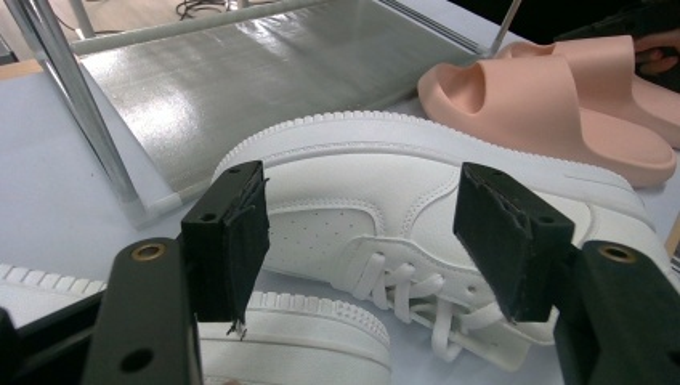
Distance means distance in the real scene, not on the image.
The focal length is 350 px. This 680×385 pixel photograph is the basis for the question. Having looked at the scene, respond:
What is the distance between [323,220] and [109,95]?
283mm

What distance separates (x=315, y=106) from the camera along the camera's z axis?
1.179ft

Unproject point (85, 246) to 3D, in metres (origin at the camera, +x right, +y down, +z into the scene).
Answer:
(-0.168, 0.036, 0.229)

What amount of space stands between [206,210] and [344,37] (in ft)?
1.472

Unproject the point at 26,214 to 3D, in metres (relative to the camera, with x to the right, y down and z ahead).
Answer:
(-0.216, 0.016, 0.239)

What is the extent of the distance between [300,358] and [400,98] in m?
0.324

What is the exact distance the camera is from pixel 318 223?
0.575 feet

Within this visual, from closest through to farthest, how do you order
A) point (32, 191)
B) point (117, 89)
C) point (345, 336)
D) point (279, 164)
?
point (345, 336)
point (279, 164)
point (32, 191)
point (117, 89)

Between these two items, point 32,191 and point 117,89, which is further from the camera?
point 117,89

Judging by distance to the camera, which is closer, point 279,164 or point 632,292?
point 632,292

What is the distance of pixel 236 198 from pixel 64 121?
1.025ft

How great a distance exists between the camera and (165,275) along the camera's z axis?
65mm

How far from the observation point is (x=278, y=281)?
228mm

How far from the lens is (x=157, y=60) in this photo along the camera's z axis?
37.9 centimetres

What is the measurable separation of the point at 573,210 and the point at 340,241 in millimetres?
128

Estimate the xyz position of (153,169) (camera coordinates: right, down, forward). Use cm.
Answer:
(-14.8, -1.8, 27.7)

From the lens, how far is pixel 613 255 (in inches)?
2.78

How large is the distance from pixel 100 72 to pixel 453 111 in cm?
35.6

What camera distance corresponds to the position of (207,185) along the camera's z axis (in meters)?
0.270

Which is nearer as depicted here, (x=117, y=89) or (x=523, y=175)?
(x=523, y=175)

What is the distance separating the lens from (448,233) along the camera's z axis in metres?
0.169

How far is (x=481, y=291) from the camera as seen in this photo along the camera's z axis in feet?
0.548

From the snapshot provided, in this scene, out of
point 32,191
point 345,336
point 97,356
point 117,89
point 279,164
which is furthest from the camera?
point 117,89
